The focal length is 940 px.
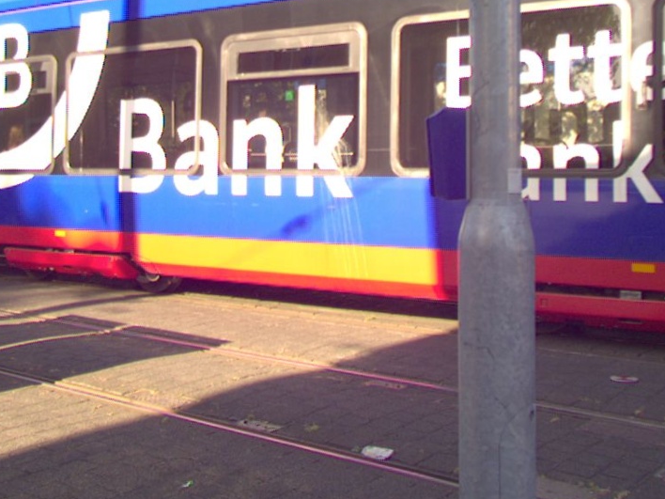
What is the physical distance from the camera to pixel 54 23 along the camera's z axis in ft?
31.7

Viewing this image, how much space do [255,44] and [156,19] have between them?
4.18 feet

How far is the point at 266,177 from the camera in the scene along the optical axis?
8.32 metres

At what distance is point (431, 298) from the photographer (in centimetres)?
775

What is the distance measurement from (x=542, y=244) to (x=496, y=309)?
1626 millimetres

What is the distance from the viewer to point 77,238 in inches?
381

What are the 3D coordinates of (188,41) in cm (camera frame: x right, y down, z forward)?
(-138, -194, 877)

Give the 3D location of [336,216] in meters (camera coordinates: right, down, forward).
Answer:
(0.02, -0.28, 8.03)

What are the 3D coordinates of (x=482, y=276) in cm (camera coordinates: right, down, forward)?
(114, 19, 743)

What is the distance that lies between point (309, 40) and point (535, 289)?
2.83 m

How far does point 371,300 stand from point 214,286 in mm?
1575

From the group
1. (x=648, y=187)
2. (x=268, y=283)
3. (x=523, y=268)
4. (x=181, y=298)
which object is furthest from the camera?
(x=181, y=298)

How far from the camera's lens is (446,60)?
24.4ft

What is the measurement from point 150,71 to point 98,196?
306 cm

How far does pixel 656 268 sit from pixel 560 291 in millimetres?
696

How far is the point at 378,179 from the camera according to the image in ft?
25.5

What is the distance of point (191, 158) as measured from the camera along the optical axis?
30.4 feet

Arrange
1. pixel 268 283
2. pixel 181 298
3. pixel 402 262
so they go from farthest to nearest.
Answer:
pixel 181 298 → pixel 268 283 → pixel 402 262

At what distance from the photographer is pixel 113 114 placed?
30.5 feet

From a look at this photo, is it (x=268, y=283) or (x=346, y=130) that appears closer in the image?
(x=346, y=130)

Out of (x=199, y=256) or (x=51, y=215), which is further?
(x=51, y=215)

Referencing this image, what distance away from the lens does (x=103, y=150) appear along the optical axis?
31.1 ft

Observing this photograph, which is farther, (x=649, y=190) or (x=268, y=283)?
(x=268, y=283)
